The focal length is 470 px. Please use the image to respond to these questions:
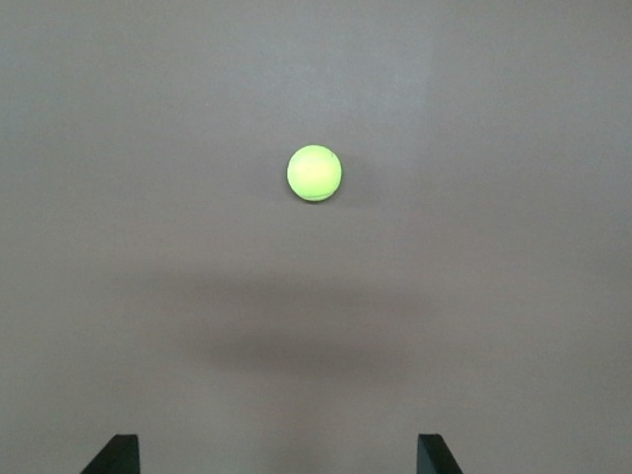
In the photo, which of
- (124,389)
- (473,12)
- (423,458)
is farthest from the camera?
(124,389)

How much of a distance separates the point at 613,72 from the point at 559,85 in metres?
0.07

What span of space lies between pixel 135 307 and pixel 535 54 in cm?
60.5

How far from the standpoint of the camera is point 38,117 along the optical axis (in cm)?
59.8

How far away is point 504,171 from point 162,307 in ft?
1.59

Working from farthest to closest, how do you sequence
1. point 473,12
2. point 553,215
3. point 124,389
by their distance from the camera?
point 124,389 → point 553,215 → point 473,12

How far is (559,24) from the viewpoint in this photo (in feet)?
1.90

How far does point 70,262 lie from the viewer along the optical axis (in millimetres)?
627

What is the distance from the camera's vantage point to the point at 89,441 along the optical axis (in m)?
0.67

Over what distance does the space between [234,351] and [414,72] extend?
43.3 cm

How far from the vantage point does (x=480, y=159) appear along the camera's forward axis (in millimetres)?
605

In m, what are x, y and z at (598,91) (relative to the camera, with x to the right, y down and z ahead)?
(0.347, -0.178, 0.592)

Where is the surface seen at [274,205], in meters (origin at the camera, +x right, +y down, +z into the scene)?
(-0.054, -0.040, 0.615)

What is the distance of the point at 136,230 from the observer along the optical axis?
0.62m

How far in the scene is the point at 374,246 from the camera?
0.62m

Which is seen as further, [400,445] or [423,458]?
[400,445]

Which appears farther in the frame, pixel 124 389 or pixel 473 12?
pixel 124 389

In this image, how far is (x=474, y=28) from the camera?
58.1 centimetres

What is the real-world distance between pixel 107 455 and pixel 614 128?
66.7 cm

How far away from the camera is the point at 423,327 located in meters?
0.64

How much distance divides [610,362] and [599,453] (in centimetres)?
14.2

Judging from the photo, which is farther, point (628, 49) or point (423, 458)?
point (628, 49)

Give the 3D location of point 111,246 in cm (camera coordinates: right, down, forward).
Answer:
(-27.3, 1.3, 62.4)
